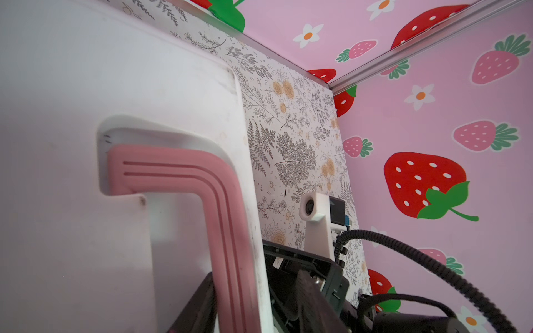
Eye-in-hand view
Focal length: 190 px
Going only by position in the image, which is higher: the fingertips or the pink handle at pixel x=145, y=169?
the pink handle at pixel x=145, y=169
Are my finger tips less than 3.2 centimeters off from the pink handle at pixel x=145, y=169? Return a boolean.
false
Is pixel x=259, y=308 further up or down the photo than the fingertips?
down
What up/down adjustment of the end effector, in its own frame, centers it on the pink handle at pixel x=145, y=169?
5.5 centimeters up
